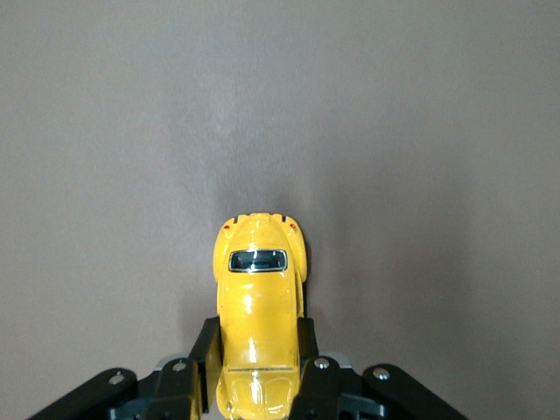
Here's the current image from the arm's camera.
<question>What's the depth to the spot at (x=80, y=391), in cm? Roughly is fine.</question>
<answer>10 centimeters.</answer>
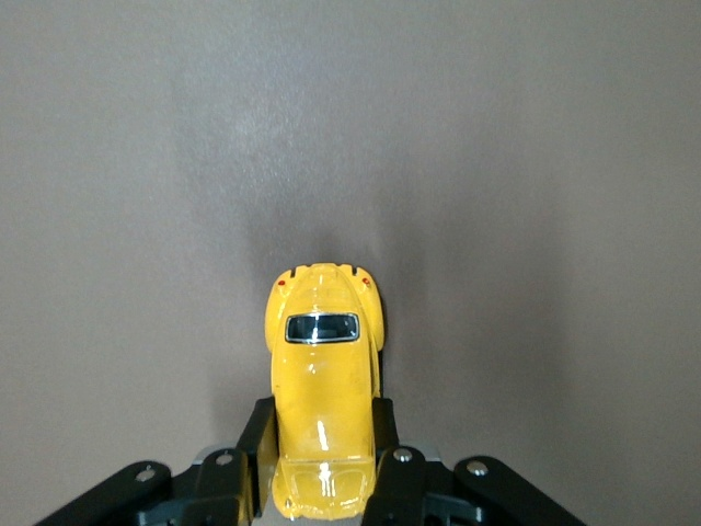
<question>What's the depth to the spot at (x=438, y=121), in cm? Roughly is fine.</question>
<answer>17 centimeters.</answer>
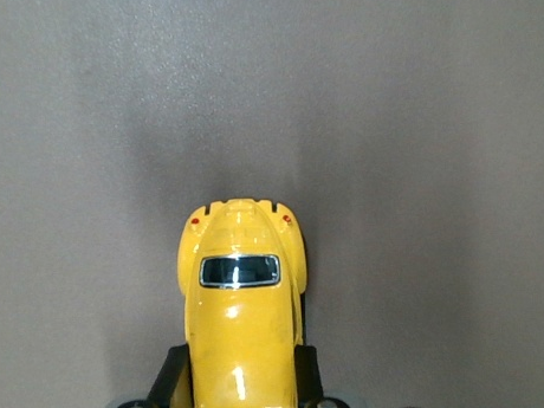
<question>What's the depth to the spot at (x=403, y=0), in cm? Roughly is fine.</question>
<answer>17 centimeters.</answer>
